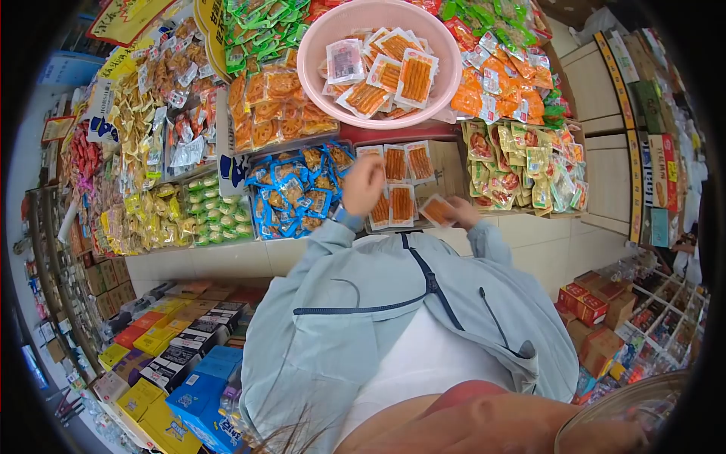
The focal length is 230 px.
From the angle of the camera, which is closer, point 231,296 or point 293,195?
point 293,195

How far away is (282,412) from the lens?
0.15 meters

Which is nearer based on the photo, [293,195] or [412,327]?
[412,327]

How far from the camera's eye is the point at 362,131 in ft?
1.97

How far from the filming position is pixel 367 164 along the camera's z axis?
0.41m

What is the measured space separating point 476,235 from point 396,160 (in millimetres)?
294

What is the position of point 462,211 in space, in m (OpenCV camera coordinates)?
(0.245, -0.050, 0.524)

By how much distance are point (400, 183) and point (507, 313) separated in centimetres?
48.5

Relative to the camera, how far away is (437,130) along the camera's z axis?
1.945ft

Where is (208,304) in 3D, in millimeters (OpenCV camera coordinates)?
(-1009, 476, 1263)

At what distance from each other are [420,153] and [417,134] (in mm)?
55

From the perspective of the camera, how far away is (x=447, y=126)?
1.948ft

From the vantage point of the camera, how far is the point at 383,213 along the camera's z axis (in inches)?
25.52

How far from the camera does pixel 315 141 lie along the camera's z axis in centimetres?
58.3

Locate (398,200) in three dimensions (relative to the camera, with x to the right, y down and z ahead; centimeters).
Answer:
(10.5, -8.9, 63.8)

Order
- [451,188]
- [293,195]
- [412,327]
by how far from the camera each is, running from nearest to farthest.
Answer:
[412,327] < [293,195] < [451,188]

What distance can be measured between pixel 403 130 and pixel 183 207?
0.76m

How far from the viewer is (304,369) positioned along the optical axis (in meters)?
0.18

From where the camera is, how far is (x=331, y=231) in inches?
16.39

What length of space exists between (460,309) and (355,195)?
0.26 meters

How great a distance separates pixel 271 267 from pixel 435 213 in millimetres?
1335

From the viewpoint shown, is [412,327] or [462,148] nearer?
[412,327]

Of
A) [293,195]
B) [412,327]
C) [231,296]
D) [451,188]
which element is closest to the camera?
[412,327]
